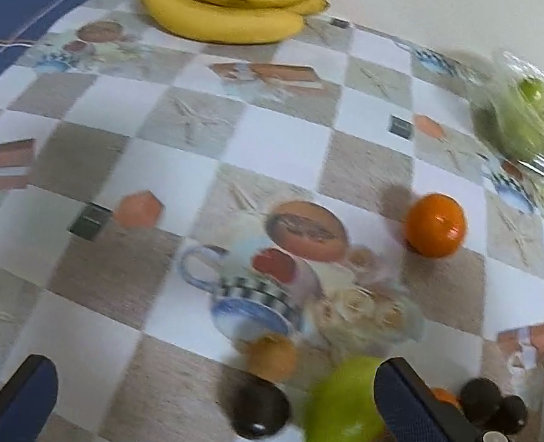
Q: What is the distance between the camera and the dark fruit at (259, 409)?
A: 158 millimeters
Q: What is the distance between the camera and the green fruit at (343, 409)?
A: 153 millimeters
Q: What is the distance between the camera and the checked tablecloth at (144, 157)?
A: 251 millimeters
Q: What is the distance between the camera and the point at (247, 417)?
A: 156 millimeters
Q: What is the distance between the camera and the point at (313, 398)?
A: 163 millimeters
Q: What is the distance between the camera and the point at (534, 274)?
A: 245 millimeters
